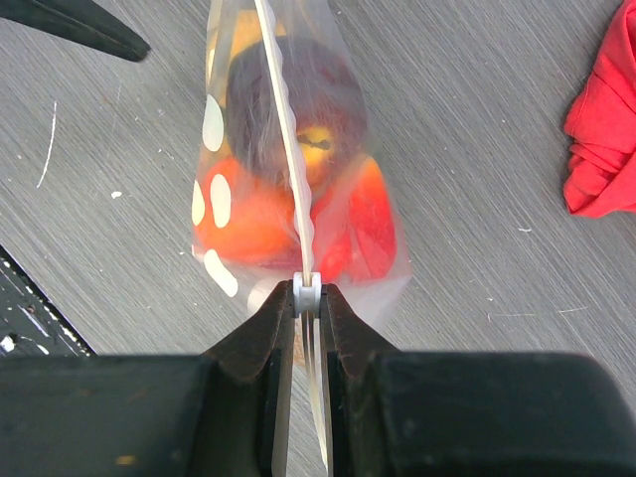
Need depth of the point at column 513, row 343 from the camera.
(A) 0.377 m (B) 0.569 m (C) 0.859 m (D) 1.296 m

A

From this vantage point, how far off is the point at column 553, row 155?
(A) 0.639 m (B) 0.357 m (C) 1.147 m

B

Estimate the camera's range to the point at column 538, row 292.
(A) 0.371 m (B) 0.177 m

A

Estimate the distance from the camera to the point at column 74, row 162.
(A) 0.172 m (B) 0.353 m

B

